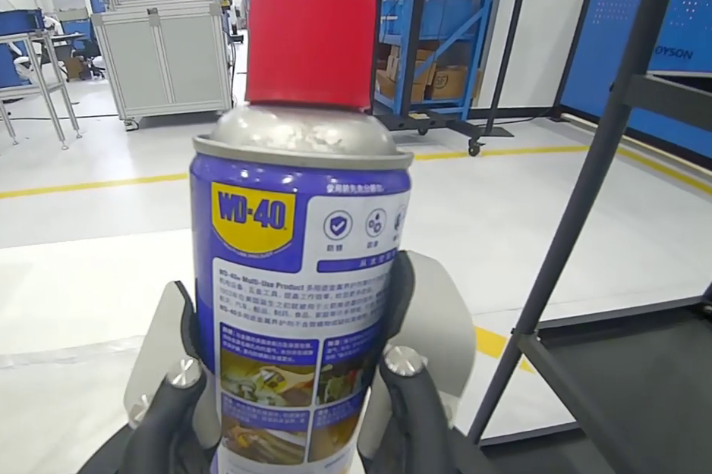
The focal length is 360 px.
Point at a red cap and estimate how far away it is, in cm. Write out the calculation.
Position in the image: (310, 23)
Opposite edges: (249, 37), (374, 41)
Size in the image = √((374 − 249)² + (41 − 37)²) = 125 px
Real size ≈ 3.0 cm
Distance = focal length × real size ÷ size in the image = 360 × 3.0 ÷ 125 = 8.6 cm
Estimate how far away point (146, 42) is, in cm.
289.4
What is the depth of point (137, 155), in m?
2.491
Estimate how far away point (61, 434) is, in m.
0.208
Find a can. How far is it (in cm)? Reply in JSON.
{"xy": [297, 196], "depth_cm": 7.8}
